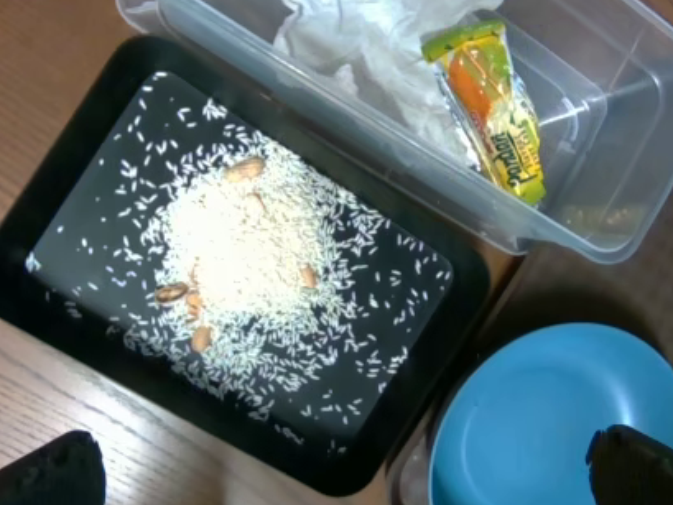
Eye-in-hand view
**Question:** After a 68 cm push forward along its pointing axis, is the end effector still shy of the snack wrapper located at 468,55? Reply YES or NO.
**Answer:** NO

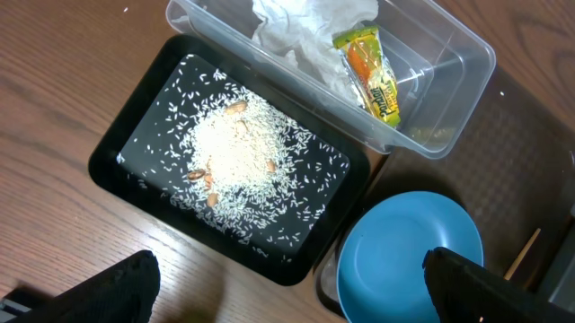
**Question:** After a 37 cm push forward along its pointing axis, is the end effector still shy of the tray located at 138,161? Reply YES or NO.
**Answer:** NO

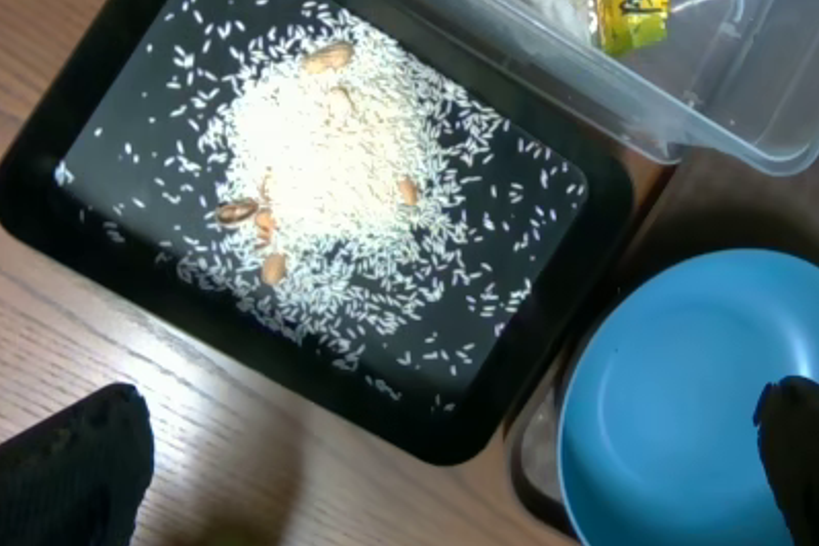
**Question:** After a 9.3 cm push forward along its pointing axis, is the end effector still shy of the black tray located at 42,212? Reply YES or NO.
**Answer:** YES

